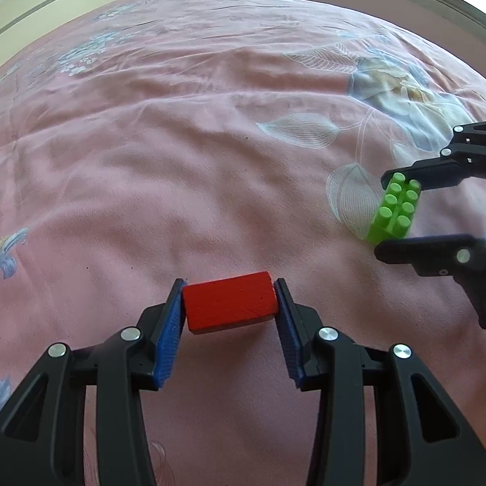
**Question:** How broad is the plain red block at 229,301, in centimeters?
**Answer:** roughly 2.1 cm

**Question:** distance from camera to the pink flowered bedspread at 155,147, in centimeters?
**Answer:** roughly 19.3 cm

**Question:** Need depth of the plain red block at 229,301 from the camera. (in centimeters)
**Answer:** roughly 10.3 cm

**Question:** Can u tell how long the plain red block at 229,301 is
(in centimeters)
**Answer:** roughly 3.9 cm

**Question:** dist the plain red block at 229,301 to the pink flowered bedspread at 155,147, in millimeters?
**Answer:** roughly 144 mm

